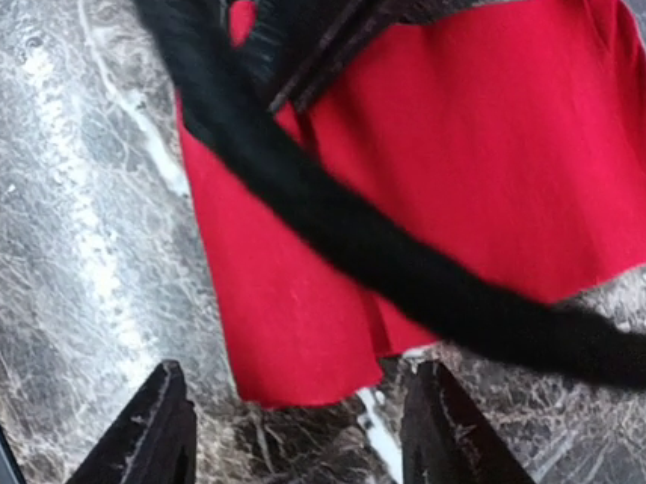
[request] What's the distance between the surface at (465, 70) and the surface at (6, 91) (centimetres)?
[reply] 12.5 centimetres.
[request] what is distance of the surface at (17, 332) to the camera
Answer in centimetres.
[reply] 11.8 centimetres.
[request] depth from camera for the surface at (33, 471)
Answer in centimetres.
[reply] 11.8 centimetres.
